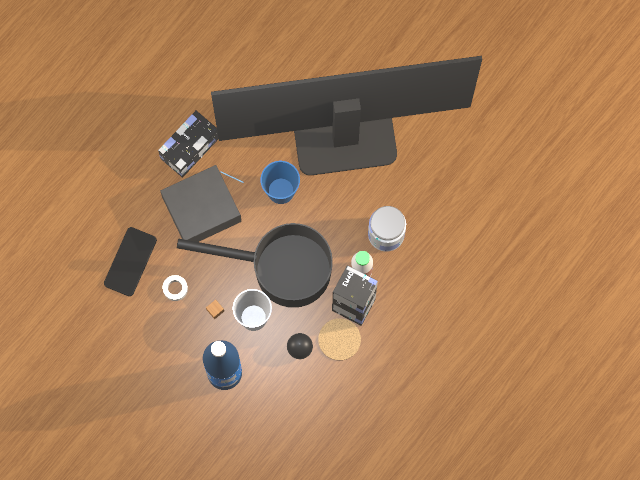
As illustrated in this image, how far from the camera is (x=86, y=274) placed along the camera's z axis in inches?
183.22

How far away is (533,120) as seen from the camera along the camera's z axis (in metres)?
4.73

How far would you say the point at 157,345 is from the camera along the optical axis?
15.152 feet

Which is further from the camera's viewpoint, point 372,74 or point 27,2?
point 27,2

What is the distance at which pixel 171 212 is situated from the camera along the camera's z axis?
461.9cm

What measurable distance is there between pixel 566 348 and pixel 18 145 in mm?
1290

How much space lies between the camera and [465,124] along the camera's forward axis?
4731 mm

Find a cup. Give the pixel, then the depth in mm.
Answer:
(280, 181), 4697 mm

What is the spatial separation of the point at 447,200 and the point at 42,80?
944 mm

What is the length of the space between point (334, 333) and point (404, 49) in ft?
2.19

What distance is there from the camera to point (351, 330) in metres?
4.62

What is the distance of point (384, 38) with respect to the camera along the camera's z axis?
188.05 inches

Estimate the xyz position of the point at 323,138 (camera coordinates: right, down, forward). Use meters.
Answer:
(0.008, -0.225, 4.713)

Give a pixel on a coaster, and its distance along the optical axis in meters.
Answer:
(339, 339), 4.618 meters

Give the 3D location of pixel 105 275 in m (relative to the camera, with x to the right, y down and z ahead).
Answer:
(-0.470, 0.078, 4.653)

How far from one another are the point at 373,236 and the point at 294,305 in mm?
229

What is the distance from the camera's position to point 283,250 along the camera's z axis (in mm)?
4662

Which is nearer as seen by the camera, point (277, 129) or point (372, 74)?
point (372, 74)
